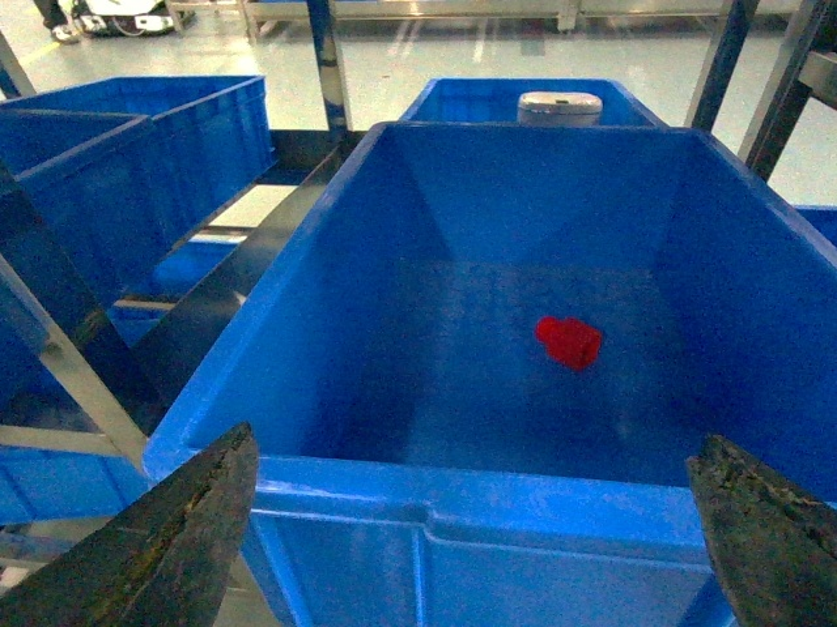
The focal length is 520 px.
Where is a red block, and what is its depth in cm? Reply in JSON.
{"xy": [569, 342], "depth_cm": 48.4}
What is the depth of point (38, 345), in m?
0.36
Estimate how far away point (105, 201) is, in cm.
57.0
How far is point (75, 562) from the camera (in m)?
0.06
